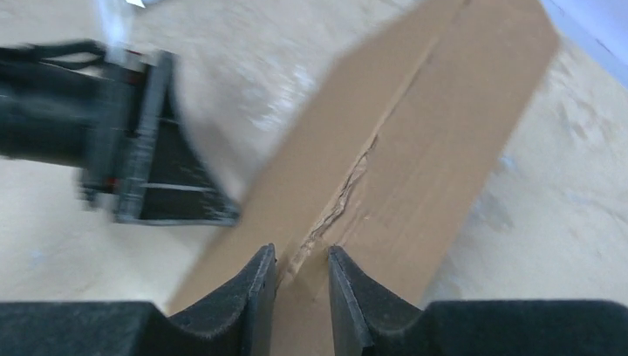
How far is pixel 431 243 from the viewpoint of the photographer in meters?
0.175

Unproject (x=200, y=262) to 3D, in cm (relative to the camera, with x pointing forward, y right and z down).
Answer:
(32.4, -9.8, 7.2)

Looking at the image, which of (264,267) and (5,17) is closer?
(264,267)

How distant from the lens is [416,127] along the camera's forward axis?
0.528ft

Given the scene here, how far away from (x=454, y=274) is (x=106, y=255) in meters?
0.310

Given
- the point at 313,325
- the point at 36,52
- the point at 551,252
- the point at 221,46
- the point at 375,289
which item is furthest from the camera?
the point at 221,46

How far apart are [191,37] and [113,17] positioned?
86 millimetres

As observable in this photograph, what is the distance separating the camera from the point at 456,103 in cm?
16.8

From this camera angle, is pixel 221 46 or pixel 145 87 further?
pixel 221 46

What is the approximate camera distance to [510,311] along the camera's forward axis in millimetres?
35

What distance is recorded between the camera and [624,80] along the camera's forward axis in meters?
0.370

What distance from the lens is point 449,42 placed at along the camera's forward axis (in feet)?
0.542

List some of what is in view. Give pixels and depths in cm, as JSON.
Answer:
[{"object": "box", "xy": [419, 137], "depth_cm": 16.2}]

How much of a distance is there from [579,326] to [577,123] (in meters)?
0.404

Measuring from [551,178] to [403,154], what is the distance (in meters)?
0.265

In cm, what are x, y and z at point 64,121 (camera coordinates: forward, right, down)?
(20.2, -13.6, -3.1)

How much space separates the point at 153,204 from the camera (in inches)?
8.97

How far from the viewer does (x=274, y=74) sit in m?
0.369
